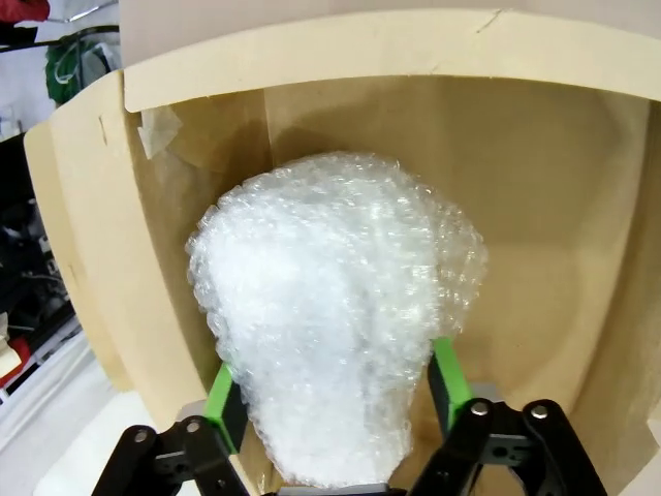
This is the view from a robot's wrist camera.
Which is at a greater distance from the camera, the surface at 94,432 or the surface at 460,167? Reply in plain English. The more distant is the surface at 94,432.
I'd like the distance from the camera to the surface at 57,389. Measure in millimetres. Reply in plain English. The camera is 1127 millimeters from the surface at 57,389.
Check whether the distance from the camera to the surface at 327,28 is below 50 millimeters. No.
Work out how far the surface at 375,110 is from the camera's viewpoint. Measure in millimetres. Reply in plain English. It's roughly 151 millimeters from the lens.
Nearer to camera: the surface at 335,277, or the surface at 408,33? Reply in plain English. I'd say the surface at 408,33.
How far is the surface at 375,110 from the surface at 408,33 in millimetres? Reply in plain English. Estimated: 92 millimeters.
